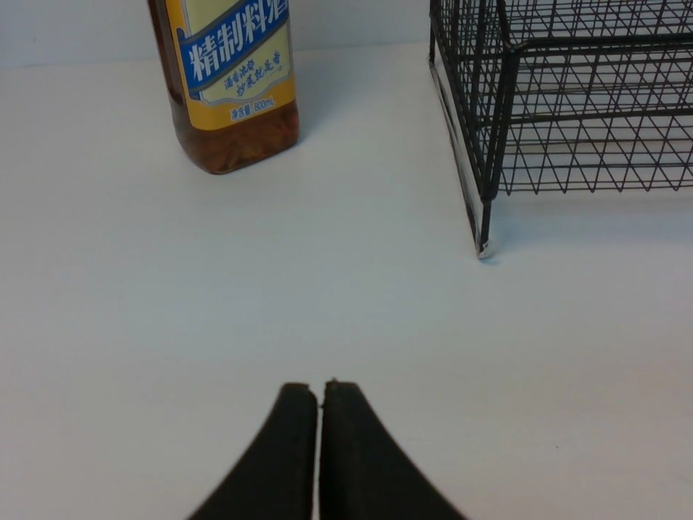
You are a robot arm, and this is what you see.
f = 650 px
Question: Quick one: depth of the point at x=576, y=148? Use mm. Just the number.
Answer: 414

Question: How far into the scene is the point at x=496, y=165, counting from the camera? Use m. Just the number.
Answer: 0.322

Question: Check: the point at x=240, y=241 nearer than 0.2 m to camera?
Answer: Nope.

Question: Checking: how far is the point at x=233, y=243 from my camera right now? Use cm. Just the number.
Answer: 37.3

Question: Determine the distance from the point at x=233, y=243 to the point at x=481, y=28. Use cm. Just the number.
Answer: 17.5

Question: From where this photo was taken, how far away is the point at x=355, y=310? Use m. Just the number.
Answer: 0.332

